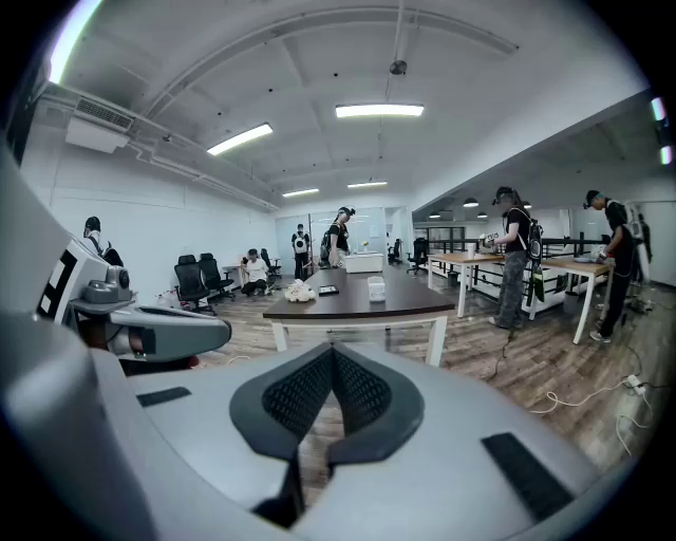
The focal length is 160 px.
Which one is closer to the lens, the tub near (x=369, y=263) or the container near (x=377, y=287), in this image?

The container.

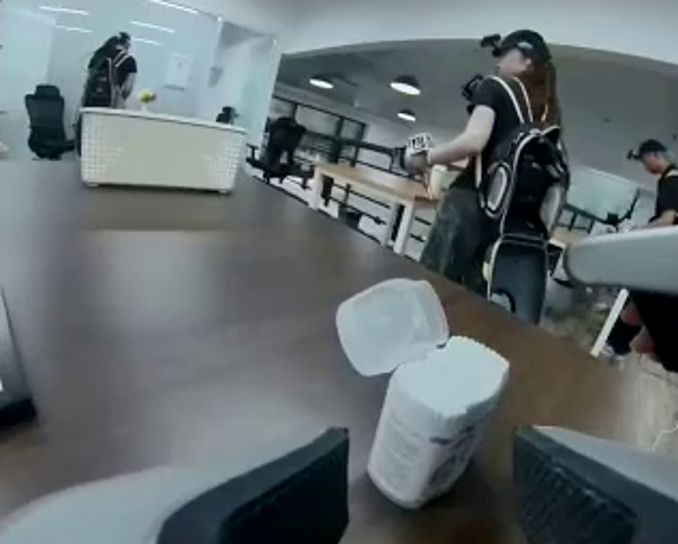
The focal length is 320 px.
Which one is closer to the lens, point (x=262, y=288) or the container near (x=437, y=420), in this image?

The container near (x=437, y=420).

